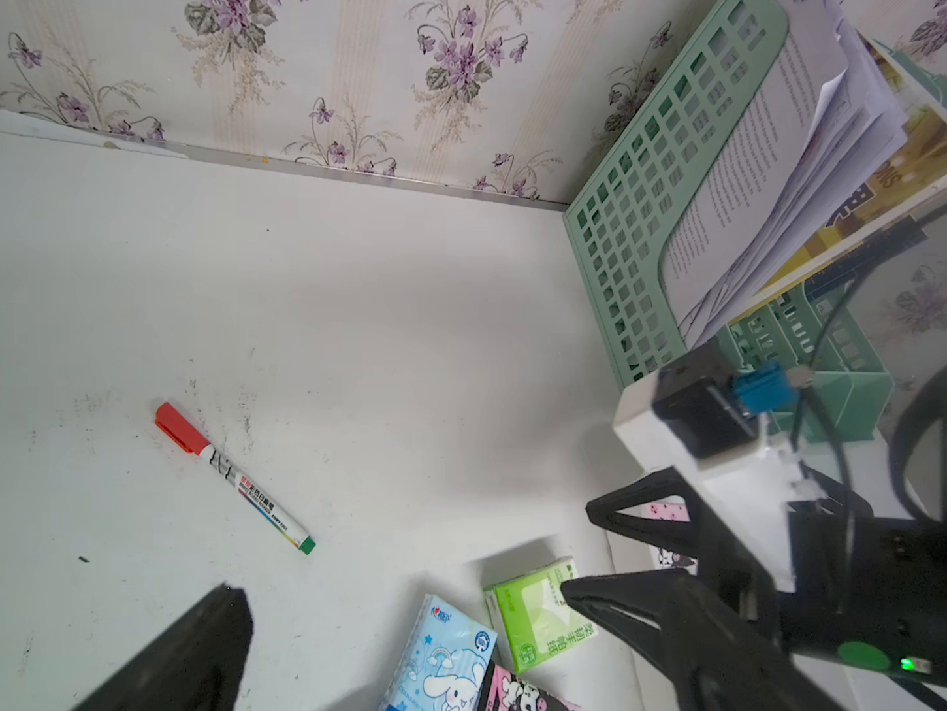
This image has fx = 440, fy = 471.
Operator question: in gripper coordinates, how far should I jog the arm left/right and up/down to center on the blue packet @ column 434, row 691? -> 0.016 m left, 0.215 m down
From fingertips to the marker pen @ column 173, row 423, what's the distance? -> ~0.293 m
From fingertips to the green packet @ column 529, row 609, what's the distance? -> ~0.268 m
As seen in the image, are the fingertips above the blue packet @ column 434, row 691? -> yes
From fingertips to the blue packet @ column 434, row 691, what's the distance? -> ~0.236 m
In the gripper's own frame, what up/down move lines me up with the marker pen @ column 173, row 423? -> 0.092 m down
